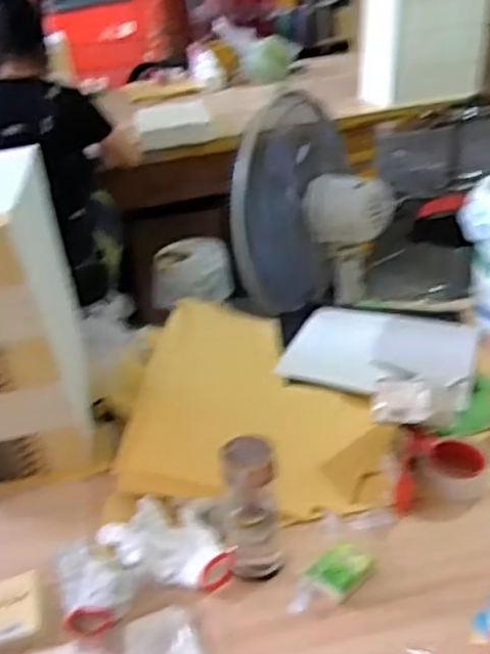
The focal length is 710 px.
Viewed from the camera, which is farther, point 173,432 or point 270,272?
point 270,272

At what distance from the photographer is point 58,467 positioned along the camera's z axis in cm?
108.6

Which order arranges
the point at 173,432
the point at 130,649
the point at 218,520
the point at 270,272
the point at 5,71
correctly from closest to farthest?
1. the point at 130,649
2. the point at 218,520
3. the point at 173,432
4. the point at 270,272
5. the point at 5,71

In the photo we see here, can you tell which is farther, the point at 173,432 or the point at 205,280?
the point at 205,280

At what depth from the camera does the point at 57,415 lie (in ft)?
3.50

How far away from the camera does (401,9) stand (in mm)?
2523

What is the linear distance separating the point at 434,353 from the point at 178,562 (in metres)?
0.63

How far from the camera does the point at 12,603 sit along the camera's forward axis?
84.5cm

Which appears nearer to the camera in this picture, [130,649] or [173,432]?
[130,649]

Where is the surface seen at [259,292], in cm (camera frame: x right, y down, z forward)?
(2.6, -6.1, 141.2)

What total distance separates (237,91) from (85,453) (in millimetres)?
1857

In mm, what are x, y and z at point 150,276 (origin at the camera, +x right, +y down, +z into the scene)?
(-353, -173, 2675)

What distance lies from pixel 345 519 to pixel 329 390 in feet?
0.90

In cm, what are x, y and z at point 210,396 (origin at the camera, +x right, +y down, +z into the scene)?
(-5.7, 11.6, 113.7)

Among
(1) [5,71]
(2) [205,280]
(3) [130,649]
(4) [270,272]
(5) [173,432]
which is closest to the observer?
(3) [130,649]

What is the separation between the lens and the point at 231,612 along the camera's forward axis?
0.84 m

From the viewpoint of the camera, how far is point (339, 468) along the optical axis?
103.3cm

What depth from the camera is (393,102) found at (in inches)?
104.39

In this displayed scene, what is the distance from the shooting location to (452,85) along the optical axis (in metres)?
2.67

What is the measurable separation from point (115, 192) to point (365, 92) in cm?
104.6

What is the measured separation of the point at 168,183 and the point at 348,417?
147.5cm

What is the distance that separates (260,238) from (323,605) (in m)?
0.76

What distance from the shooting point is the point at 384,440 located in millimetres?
1066
